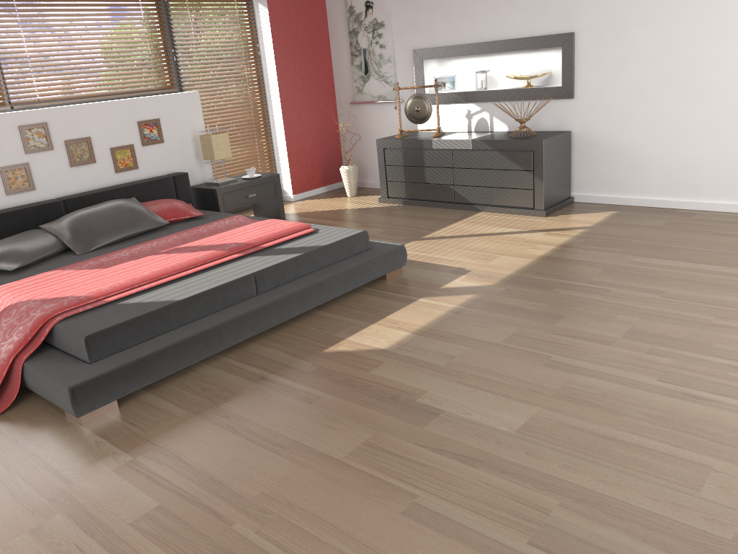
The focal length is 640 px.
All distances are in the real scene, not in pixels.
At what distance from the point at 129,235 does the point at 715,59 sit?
4.26 meters

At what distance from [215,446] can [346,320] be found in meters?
1.21

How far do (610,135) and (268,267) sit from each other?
3204mm

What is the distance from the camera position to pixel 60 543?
6.38ft

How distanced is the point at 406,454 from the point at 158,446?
37.1 inches

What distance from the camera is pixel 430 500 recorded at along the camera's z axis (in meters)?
1.97

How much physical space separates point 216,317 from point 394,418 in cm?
114

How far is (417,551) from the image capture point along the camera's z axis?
69.9 inches

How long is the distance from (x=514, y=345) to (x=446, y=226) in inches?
90.4

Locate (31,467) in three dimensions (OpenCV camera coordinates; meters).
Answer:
(-1.25, 0.70, 2.36)

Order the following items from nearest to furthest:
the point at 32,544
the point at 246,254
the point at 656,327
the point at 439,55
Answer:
the point at 32,544 → the point at 656,327 → the point at 246,254 → the point at 439,55

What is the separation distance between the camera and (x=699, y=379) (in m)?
2.50

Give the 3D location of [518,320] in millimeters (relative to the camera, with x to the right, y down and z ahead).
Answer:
(751, 219, 3211)

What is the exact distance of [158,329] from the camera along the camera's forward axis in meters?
2.96

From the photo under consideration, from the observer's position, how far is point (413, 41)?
6.09 metres

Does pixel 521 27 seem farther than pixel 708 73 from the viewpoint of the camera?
Yes

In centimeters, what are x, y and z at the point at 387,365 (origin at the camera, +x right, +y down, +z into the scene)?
(8, 40, 288)

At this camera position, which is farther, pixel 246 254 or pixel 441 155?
pixel 441 155

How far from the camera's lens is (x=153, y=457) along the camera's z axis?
7.69 ft

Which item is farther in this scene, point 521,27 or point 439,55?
point 439,55

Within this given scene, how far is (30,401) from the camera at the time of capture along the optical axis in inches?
113

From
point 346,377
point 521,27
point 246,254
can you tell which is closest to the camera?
point 346,377

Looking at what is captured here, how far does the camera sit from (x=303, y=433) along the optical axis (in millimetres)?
2402
